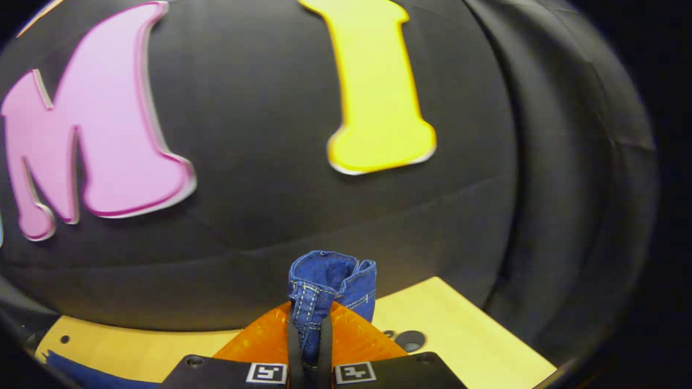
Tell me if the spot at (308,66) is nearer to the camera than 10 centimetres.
no
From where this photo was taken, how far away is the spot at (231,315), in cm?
about 41.6 centimetres
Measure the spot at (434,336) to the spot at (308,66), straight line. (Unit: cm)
about 67.0 centimetres
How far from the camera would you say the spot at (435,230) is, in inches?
about 20.9 inches
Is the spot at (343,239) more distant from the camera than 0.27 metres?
yes
